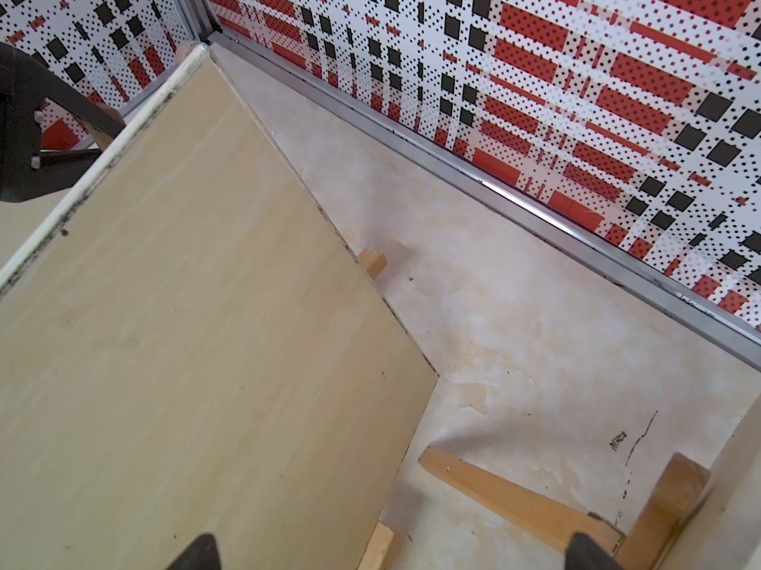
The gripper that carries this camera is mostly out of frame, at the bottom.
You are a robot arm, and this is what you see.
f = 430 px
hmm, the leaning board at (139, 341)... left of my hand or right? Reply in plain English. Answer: From the hand's current position, the leaning board at (139, 341) is to the left.
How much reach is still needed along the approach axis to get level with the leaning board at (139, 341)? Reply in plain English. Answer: The leaning board at (139, 341) lies ahead of the gripper tips, along the gripper axis, by 9.0 centimetres.
